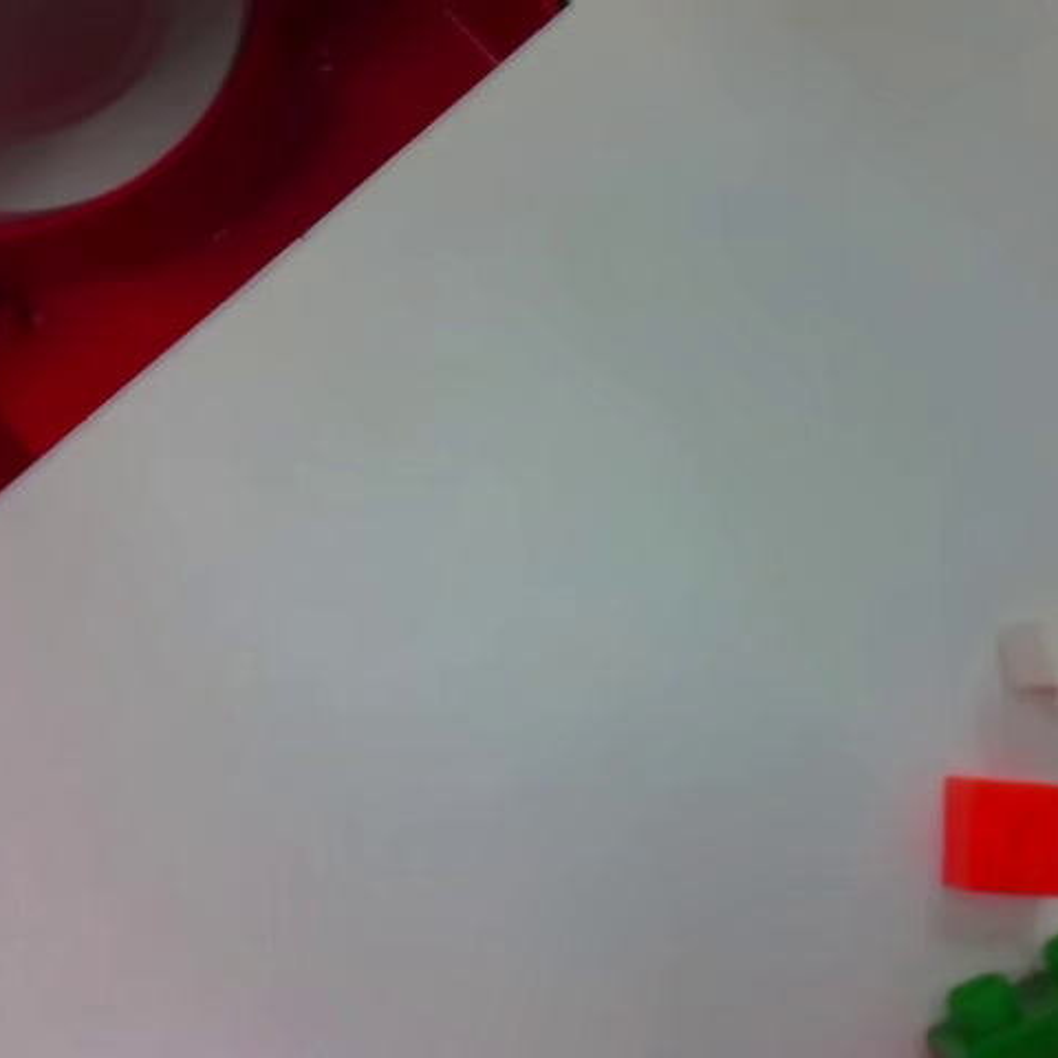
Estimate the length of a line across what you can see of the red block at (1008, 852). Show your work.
Actual size ~ 1.6 cm
Opposite edges: (1007, 893), (1011, 780)
Size in pixels = sqrt((1011 - 1007)**2 + (893 - 780)**2) = 113 px
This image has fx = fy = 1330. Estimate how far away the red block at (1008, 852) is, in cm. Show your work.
Distance from the camera = focal length * actual size / size in pixels = 1330 * 1.6 / 113 = 18.8 cm
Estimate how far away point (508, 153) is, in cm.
20.4
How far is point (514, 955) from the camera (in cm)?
18.9
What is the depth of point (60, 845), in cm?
18.4
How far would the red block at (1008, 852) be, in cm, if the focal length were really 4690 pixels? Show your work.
Distance from the camera = focal length * actual size / size in pixels = 4690 * 1.6 / 113 = 66.4 cm
